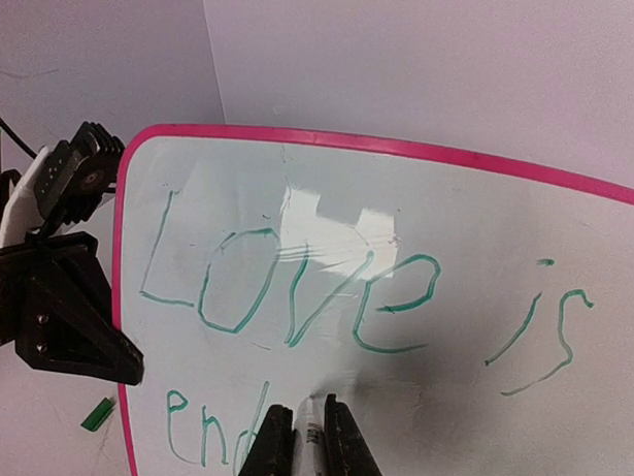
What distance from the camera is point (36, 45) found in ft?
1.194

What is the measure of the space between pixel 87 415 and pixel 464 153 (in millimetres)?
389

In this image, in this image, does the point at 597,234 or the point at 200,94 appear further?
the point at 200,94

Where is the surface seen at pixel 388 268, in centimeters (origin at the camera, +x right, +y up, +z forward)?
(2.5, -1.1, 12.3)

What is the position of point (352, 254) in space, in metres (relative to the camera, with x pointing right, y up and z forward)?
(0.012, -0.006, 0.126)

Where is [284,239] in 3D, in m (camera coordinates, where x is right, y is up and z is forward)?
(-0.012, 0.000, 0.133)

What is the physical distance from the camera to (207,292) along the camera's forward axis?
0.145 metres

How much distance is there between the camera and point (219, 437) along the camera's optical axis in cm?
15.3

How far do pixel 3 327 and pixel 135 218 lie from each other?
0.107m

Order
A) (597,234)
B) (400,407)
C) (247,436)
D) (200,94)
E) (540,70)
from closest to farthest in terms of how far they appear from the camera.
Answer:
1. (597,234)
2. (400,407)
3. (247,436)
4. (540,70)
5. (200,94)

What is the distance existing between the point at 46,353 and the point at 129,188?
0.111 metres

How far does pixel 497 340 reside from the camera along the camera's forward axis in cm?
11.4

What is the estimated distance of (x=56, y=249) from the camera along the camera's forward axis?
0.173 meters

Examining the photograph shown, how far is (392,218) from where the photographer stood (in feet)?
0.396

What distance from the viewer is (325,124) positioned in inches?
24.10

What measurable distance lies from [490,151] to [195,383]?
1.549ft

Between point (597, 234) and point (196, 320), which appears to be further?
point (196, 320)

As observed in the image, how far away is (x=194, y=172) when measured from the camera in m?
0.141

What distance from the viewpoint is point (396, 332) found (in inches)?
4.88

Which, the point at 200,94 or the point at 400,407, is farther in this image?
the point at 200,94

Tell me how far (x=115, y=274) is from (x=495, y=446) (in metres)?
0.192

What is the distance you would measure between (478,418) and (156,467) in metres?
0.185

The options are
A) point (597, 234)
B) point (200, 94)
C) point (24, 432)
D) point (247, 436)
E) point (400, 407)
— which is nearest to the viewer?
point (597, 234)
